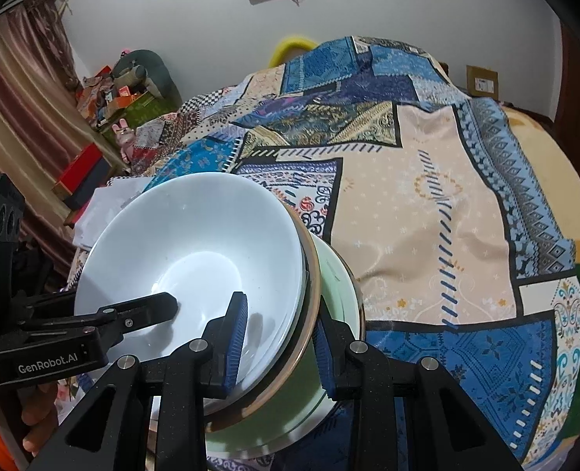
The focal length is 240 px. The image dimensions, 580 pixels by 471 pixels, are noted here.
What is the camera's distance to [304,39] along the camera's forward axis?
1.12m

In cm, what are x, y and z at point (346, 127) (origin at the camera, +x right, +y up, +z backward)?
(7.8, 14.7, -29.9)

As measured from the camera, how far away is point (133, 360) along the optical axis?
6.0 centimetres

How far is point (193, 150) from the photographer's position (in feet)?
1.33

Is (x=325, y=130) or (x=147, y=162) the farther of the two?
(x=147, y=162)

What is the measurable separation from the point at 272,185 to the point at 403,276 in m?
0.16

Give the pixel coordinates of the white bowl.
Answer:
(196,265)

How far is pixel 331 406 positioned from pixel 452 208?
0.606 feet

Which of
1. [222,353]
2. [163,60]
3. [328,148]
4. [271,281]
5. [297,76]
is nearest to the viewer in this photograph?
[222,353]

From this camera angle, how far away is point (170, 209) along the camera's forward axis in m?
0.16

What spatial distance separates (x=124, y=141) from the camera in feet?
2.76

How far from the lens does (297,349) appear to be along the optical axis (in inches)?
3.37

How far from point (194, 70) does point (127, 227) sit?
69.16 inches

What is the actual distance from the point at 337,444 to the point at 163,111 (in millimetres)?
1900

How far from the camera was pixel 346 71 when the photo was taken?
55.2 centimetres

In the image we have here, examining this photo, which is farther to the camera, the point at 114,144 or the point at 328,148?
the point at 114,144

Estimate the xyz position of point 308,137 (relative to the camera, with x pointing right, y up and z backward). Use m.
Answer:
(0.027, 0.135, -0.313)

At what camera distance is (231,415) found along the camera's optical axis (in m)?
0.07
